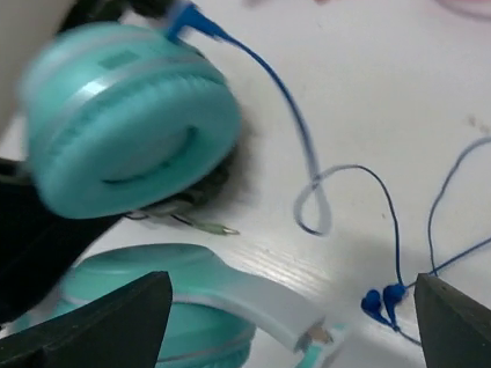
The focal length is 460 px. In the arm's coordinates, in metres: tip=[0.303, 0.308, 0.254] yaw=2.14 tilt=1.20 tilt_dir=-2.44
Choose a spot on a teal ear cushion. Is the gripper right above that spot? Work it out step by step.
Teal ear cushion: at (133, 117)
Where the gripper would land: (398, 336)
Offset right in the picture ≈ -0.044 m
Offset up in the picture ≈ 0.053 m
Picture right, in the arm's axes = (cos(yaw), sin(yaw)) = (cos(2.14), sin(2.14)) = (-0.539, 0.842)
Picture up, in the arm's axes = (-sin(yaw), cos(yaw)) = (-0.842, -0.539)
Move = offset right · picture right + offset up · picture up = -0.044 · (-0.539, 0.842) + 0.053 · (-0.842, -0.539) = (-0.021, -0.066) m
New position = tip + move = (0.303, 0.308) + (-0.021, -0.066) = (0.282, 0.242) m
Distance to move = √((-0.021)² + (-0.066)²) = 0.069 m
Lined up (within 0.02 m)? 0.069 ≥ 0.02, so no
